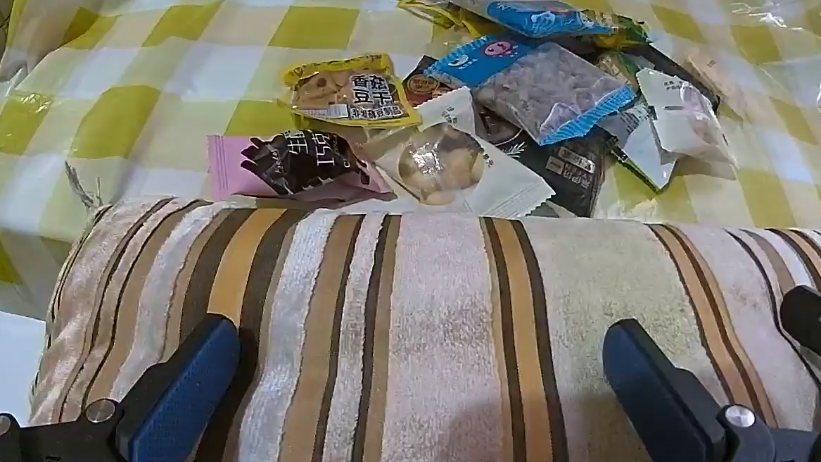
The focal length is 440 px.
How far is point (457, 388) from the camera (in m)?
0.10
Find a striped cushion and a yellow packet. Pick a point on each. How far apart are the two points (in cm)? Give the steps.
Striped cushion: at (422, 435), depth ≈ 9.0 cm
Yellow packet: at (344, 91), depth ≈ 22.9 cm
Difference in the image plane ≈ 11.9 cm
Depth difference = 22.9 - 9.0 = 13.9 cm
Total distance = √(difference in the image plane² + depth difference²) = √(11.9² + 13.9²) = 18.3 cm
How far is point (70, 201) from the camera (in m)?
0.19
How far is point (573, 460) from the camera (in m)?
0.09
